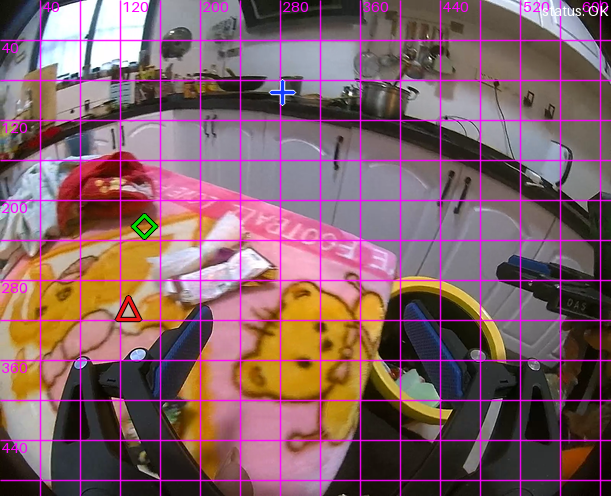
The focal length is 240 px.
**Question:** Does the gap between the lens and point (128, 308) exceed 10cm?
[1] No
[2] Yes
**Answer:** 2

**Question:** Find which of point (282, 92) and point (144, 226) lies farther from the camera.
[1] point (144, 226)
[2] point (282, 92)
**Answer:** 2

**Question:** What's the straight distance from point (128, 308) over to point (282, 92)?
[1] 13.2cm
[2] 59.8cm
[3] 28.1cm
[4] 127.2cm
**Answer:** 4

